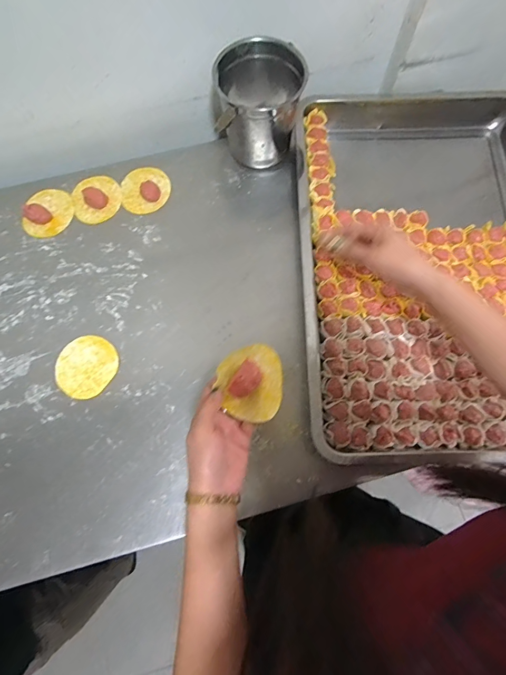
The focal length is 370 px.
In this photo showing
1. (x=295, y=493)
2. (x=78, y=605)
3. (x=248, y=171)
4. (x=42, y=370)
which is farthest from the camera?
(x=78, y=605)

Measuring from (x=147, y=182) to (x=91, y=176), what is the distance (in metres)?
0.106

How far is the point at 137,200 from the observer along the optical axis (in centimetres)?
61.5

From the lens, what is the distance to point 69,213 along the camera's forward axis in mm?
611

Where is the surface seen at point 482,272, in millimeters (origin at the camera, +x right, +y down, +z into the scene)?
(337, -95, 547)

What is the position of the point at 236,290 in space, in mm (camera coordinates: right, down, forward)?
(-25, -73, 571)

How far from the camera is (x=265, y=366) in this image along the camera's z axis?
41.1 centimetres

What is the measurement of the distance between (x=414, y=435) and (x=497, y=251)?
30.8cm

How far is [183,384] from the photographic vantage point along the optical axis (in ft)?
1.747

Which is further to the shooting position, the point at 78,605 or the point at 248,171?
the point at 78,605

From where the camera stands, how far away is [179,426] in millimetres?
515

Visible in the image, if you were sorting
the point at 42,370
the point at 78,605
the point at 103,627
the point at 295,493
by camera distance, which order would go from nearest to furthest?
the point at 295,493, the point at 42,370, the point at 78,605, the point at 103,627

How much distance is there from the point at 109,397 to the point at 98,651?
3.538 ft

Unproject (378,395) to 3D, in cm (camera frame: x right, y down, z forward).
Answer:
(16.7, 7.7, 49.5)

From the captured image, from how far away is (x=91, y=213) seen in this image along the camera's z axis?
611 millimetres

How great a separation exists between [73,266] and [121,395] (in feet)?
0.734

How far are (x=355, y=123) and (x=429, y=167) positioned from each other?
160 millimetres

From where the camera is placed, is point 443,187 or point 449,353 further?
point 443,187

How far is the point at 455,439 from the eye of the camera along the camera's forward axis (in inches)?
19.01

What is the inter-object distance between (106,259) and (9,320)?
169mm

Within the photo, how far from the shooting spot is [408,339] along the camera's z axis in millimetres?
519

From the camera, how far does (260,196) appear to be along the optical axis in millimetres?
622
